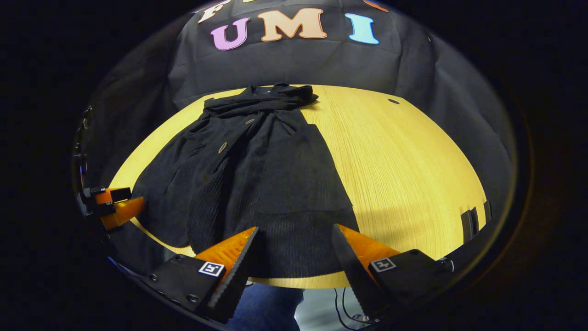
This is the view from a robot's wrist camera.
The depth gap between pixel column 331, row 118 and the farther pixel column 354, row 96 is 148 mm.
Along the camera's viewing axis, pixel column 238, row 176 is 210 mm out.
The estimated depth of pixel column 354, row 202 from the camera is 173 mm.
The camera is separated from pixel column 356, row 160 by 223 mm.
